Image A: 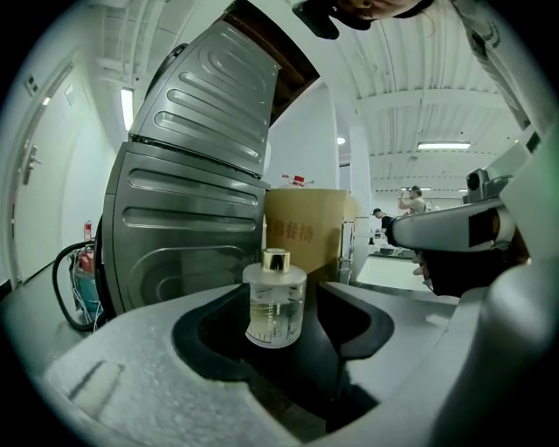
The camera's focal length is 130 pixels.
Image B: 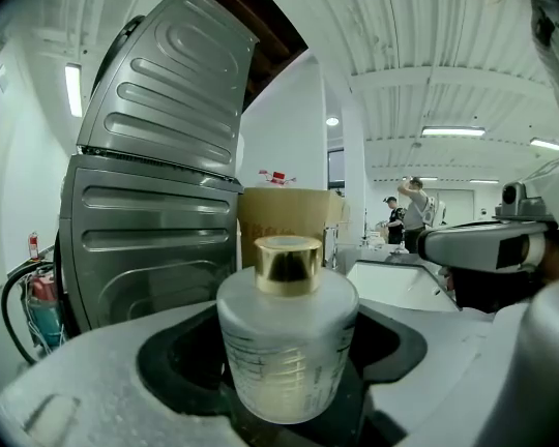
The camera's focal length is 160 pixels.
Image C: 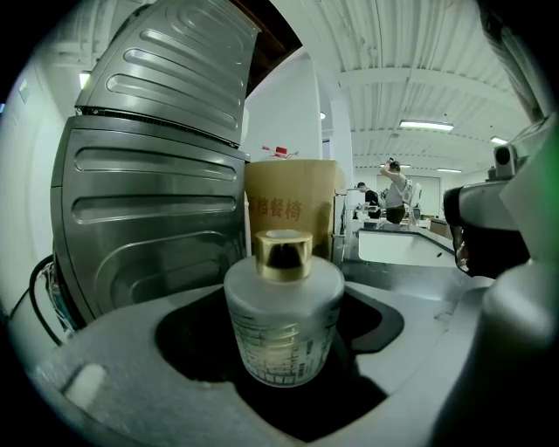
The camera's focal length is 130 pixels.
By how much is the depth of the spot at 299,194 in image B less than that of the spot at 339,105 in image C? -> 73.6 centimeters
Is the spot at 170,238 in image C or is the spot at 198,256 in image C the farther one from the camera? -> the spot at 198,256 in image C
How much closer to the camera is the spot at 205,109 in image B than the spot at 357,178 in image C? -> 455.1 centimeters
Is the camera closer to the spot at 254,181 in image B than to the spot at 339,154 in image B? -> yes
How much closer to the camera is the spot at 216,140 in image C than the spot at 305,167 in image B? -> 77.4 centimeters
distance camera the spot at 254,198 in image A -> 42.4 centimeters
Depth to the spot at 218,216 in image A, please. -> 33.1 centimeters
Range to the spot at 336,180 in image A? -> 94.4 centimeters
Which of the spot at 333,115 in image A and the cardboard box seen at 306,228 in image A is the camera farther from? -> the spot at 333,115 in image A
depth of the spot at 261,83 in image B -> 112.6 centimeters
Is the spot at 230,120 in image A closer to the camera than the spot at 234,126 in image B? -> yes
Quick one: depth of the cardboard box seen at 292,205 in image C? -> 49.4 centimeters
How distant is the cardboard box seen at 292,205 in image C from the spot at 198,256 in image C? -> 35.5 centimeters
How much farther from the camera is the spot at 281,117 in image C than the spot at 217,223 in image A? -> 61.1 centimeters
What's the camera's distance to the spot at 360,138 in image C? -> 241.7 centimeters
